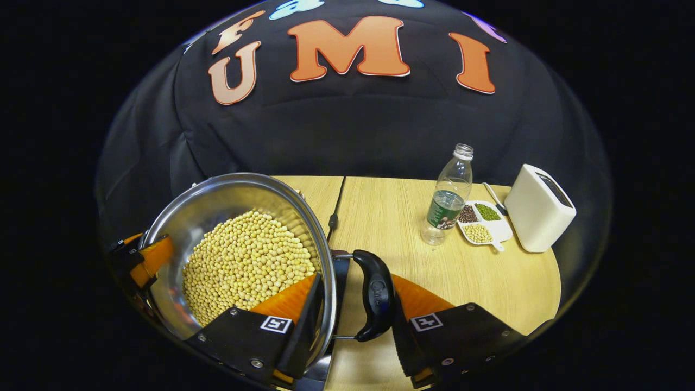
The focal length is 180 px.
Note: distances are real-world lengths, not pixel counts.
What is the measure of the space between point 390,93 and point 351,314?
620 mm

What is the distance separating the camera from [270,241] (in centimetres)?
19.3

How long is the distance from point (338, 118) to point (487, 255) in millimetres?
590

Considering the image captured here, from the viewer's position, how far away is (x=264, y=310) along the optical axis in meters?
0.072

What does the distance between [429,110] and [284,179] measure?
22.53 inches

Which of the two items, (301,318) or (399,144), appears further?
(399,144)

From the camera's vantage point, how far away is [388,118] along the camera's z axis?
489mm

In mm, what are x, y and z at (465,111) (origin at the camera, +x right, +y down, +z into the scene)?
(389, -334, 410)

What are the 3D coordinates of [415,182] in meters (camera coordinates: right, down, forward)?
(0.218, -0.062, 0.539)

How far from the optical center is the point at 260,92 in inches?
16.71

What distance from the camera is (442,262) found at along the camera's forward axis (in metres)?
0.283

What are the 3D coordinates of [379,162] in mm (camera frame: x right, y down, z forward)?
(110, -150, 605)

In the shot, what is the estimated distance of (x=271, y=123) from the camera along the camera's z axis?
0.509 metres

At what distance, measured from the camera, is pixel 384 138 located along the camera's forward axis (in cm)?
54.0

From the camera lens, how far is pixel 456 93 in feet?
1.234

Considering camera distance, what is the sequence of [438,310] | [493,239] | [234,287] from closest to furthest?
[438,310]
[234,287]
[493,239]

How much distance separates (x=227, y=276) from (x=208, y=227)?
0.105 m

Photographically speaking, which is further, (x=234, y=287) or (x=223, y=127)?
(x=223, y=127)

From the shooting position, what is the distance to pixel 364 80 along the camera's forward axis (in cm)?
40.1

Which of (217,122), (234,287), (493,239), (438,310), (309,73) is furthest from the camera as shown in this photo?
(217,122)

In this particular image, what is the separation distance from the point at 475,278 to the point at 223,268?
1.356 feet

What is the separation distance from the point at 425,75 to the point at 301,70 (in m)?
0.375

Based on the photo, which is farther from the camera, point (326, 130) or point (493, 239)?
point (326, 130)
